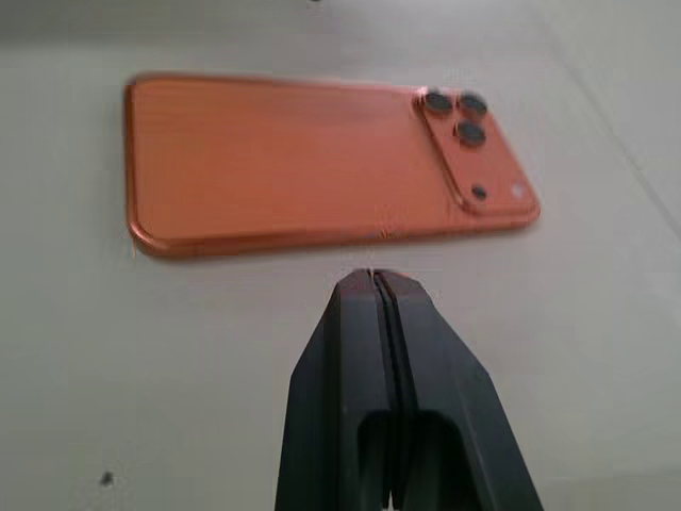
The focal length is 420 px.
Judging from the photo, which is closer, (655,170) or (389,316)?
(389,316)

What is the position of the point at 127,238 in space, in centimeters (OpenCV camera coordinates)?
(-6.9, -0.5, 14.0)

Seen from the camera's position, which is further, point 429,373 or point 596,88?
point 596,88

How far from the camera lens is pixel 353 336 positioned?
0.07 meters

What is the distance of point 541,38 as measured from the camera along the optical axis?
0.31 meters

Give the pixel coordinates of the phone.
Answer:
[310,160]

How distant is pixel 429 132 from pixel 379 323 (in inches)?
6.20

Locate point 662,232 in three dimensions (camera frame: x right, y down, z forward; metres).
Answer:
(0.176, -0.012, 0.224)

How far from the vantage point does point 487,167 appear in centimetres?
20.0

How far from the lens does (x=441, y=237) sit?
0.598 feet

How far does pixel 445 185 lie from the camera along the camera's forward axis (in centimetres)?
19.0

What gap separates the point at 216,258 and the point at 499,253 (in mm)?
121

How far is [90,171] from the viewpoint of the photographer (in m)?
0.15

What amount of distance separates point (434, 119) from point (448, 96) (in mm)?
24

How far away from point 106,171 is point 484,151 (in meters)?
0.17

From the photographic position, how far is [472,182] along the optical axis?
0.19 meters

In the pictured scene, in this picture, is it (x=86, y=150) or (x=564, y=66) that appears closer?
(x=86, y=150)

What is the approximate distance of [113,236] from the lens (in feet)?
0.45
